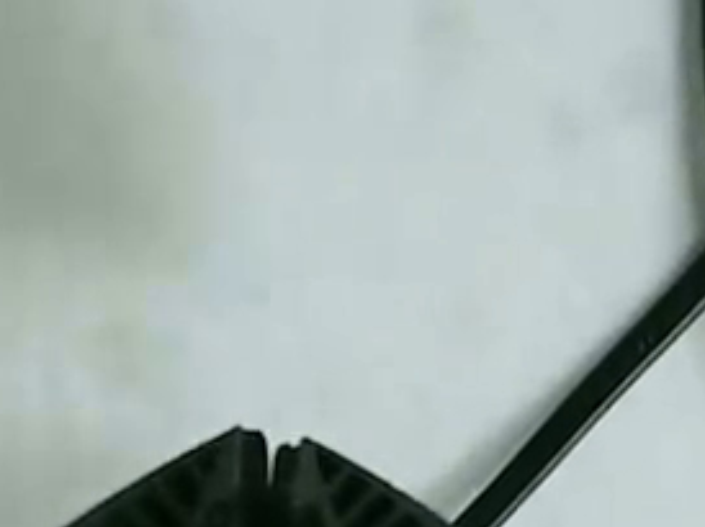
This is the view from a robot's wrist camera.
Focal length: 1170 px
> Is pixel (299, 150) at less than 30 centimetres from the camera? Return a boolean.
True
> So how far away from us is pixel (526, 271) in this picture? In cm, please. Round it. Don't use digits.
Sixteen centimetres
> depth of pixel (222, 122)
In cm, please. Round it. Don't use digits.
Fifteen centimetres
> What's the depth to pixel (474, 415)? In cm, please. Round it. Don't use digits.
Sixteen centimetres
